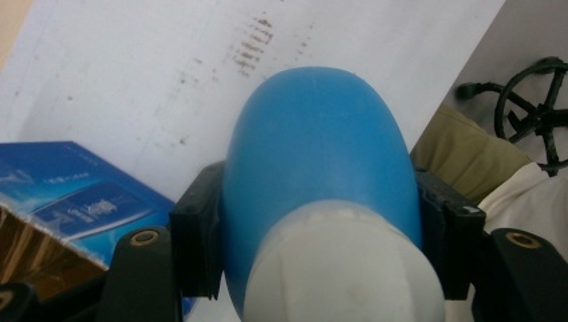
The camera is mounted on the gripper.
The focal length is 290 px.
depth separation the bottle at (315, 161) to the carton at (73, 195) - 0.20m
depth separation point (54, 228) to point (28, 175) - 0.04m
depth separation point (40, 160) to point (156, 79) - 0.07m
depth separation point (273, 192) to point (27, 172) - 0.19m
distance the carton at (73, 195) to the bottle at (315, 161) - 0.29m
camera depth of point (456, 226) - 0.07m
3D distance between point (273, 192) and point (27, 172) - 0.30m
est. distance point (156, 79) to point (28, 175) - 0.17m
